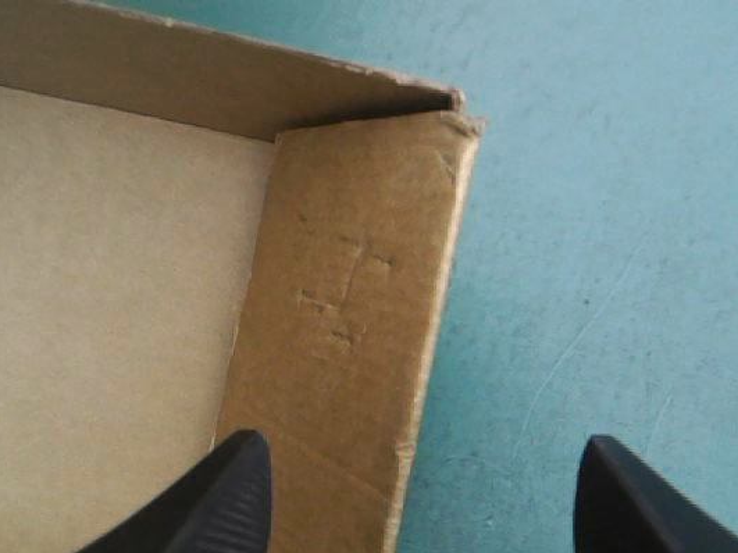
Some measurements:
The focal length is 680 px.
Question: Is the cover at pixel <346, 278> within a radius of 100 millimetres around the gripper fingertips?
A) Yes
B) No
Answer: A) Yes

